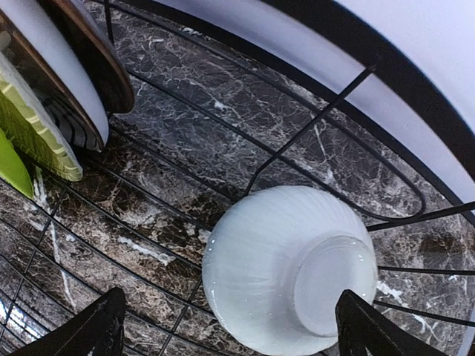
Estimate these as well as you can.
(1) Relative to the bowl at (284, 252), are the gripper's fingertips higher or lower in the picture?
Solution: Lower
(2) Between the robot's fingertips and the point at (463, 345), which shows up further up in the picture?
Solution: The robot's fingertips
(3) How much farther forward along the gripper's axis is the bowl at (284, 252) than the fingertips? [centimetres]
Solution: Roughly 3.0 cm
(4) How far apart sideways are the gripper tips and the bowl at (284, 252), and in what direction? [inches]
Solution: Right by 1.0 in
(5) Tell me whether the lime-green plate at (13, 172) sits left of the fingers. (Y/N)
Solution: Y
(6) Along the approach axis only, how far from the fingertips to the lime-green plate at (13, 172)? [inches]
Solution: Roughly 1.1 in
